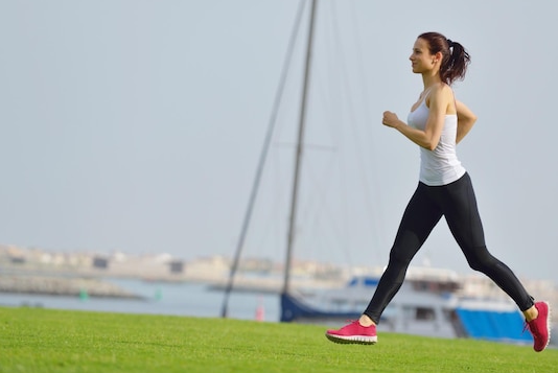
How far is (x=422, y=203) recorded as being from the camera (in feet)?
24.3

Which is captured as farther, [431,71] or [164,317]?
[164,317]

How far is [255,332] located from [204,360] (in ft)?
15.3

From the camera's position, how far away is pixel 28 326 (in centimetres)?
963

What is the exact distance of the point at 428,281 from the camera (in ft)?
155

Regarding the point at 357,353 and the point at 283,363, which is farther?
the point at 357,353

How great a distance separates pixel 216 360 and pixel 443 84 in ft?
8.18

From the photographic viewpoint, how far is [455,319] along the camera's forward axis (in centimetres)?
4565

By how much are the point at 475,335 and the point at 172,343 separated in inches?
1523

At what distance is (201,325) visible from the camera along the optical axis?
39.8 feet

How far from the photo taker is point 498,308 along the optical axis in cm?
4769

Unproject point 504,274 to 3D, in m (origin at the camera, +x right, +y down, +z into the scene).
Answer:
(1.52, 0.59, 7.37)

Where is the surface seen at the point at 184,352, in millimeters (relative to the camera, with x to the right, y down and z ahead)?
(-604, 1062, 6994)

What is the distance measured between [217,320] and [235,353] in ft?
22.4

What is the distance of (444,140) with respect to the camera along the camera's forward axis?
7.23 metres

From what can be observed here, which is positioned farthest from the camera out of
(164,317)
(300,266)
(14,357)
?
(300,266)

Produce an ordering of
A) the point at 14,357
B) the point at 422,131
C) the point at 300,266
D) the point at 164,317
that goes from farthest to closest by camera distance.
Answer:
the point at 300,266 → the point at 164,317 → the point at 422,131 → the point at 14,357

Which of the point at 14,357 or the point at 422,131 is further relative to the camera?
the point at 422,131

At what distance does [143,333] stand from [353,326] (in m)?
2.50

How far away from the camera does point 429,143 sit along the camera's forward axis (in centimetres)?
709

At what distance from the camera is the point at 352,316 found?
35.3 meters

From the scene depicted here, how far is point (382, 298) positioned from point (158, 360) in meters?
1.98

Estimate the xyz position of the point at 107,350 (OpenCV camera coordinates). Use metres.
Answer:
(-1.07, 1.03, 6.85)
